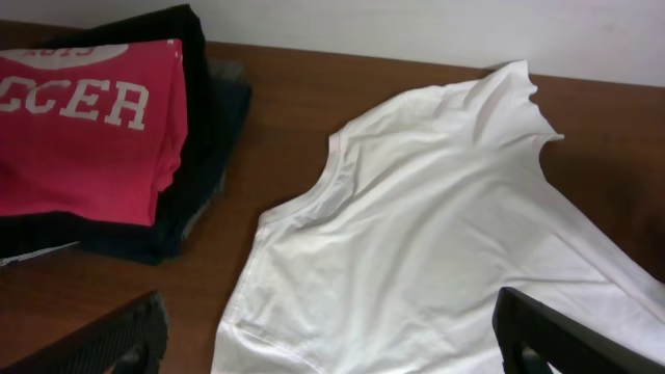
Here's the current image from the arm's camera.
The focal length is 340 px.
teleop check: sideways distance from claw to the white T-shirt seen at (432, 221) in millimetres?
130 millimetres to the right.

Distance from the jaw tips to the white T-shirt seen at (432, 221) along the approach axis in millimetres?
312 millimetres.

